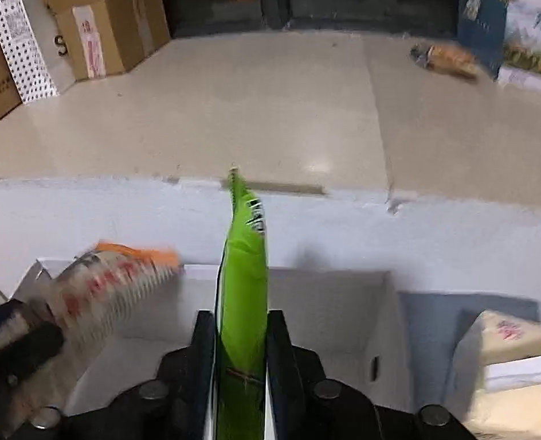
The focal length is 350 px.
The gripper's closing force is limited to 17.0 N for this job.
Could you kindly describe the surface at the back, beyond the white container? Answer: It is a smooth, beige surface with a few boxes and other items on it.
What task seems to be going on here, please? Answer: Picking or placing packaged items
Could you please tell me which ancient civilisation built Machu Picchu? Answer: The Inca
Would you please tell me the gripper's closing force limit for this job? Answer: The closing force limit is 17.0 N.
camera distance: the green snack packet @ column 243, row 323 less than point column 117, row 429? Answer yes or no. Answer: no
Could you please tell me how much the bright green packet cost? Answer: I'm sorry, but the photo can't show what the packet cost.
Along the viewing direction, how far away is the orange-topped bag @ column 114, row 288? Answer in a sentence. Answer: That's 18.8 cm.
